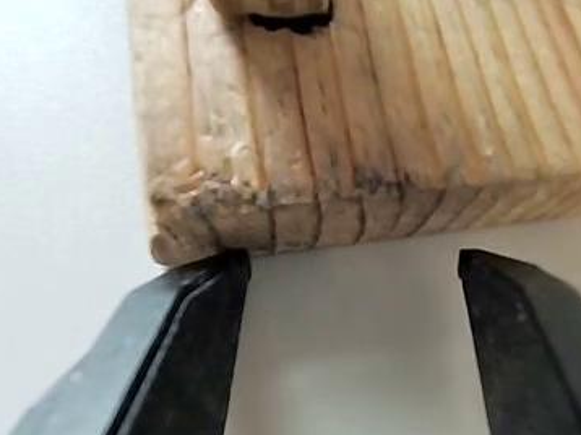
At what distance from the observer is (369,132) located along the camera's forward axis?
9.0 centimetres

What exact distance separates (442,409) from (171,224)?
2.36 inches

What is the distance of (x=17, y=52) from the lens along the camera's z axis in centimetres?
11.4

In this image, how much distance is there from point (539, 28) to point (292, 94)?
59mm

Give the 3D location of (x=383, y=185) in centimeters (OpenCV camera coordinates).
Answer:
(1.7, -0.6, 8.6)

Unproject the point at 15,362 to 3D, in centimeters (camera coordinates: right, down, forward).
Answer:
(-4.5, 2.4, 9.1)

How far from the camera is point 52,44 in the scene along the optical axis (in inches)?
4.50

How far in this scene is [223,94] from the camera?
88 millimetres

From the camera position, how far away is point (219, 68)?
0.089m

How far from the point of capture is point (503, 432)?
72 millimetres

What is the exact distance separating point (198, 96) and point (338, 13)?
3.2cm

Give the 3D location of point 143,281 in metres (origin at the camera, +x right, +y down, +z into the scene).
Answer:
(-0.026, 0.012, 0.095)

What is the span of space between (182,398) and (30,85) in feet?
0.243

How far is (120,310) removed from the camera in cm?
8.0

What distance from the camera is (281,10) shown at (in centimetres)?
9.0

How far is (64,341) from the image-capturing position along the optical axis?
9.2 cm

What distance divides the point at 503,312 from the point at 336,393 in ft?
0.117

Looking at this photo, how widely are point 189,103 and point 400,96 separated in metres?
0.038
